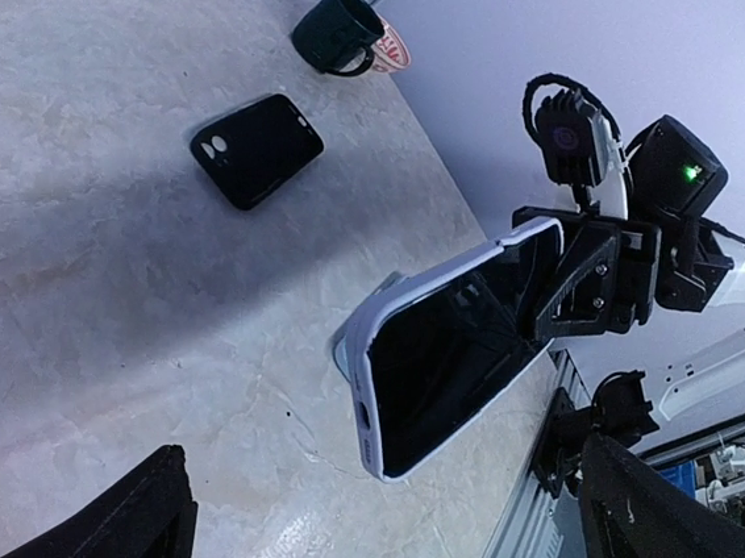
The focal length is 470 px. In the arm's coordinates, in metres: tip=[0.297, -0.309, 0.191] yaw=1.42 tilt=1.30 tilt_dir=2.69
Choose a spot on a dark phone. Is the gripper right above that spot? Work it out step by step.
Dark phone: pixel (253, 149)
Spot straight below the gripper: (127, 506)
Offset right in the image ~ 0.023 m
Offset up in the image ~ 0.295 m
Image right, in the arm's axes = (cos(yaw), sin(yaw)) = (cos(1.42), sin(1.42)) = (0.150, 0.989)
Image up, in the arm's axes = (-sin(yaw), cos(yaw)) = (-0.989, 0.150)
Move = offset right * image right + offset up * image up = 0.023 * (0.150, 0.989) + 0.295 * (-0.989, 0.150) = (-0.288, 0.067) m
Goal = tip + move = (0.297, -0.309) + (-0.288, 0.067) = (0.009, -0.242) m
Length of the move = sqrt((-0.288)**2 + 0.067**2) = 0.296 m
Lined up (within 0.02 m)? 0.296 >= 0.02, so no
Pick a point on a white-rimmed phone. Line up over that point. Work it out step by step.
White-rimmed phone: pixel (437, 346)
Spot straight below the gripper: (127, 506)
Offset right in the image ~ 0.052 m
Offset up in the image ~ 0.059 m
Image right, in the arm's axes = (cos(yaw), sin(yaw)) = (cos(1.42), sin(1.42)) = (0.150, 0.989)
Image up, in the arm's axes = (-sin(yaw), cos(yaw)) = (-0.989, 0.150)
Move = offset right * image right + offset up * image up = 0.052 * (0.150, 0.989) + 0.059 * (-0.989, 0.150) = (-0.051, 0.060) m
Goal = tip + move = (0.297, -0.309) + (-0.051, 0.060) = (0.246, -0.249) m
Length of the move = sqrt((-0.051)**2 + 0.060**2) = 0.079 m
Lined up before the move (within 0.02 m)? 0.079 >= 0.02, so no
